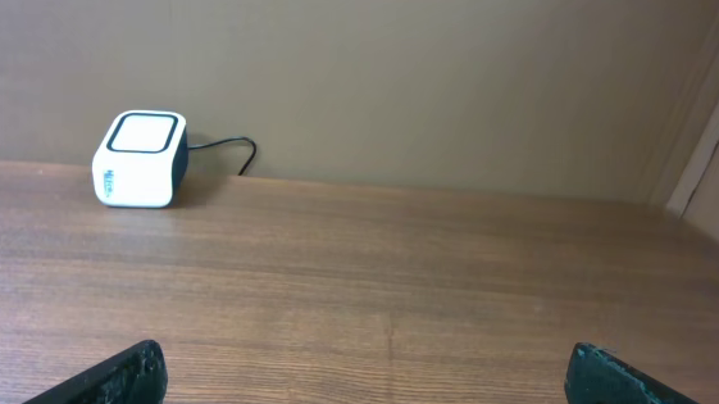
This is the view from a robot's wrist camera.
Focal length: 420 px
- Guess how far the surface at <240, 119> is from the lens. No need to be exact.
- 609 mm.
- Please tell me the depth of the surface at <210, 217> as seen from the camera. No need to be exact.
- 507 mm.
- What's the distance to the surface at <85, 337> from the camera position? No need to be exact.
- 322 mm.
